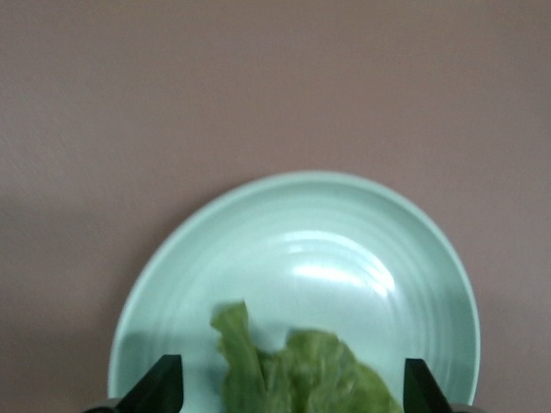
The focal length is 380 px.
The mint plate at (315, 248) is the target. How far do I shift sideways and vertically to align in mm? Count right and up as positive.
Answer:
(9, 50)
What lateral offset separates the lettuce from the gripper's fingertips in mm? Count right as positive.
Answer:
5
Along the viewing direction, how far away is the lettuce in mm?
Answer:
189
Tell me how much farther the gripper must advance to line up with the mint plate. I need it in mm.
Answer:
47
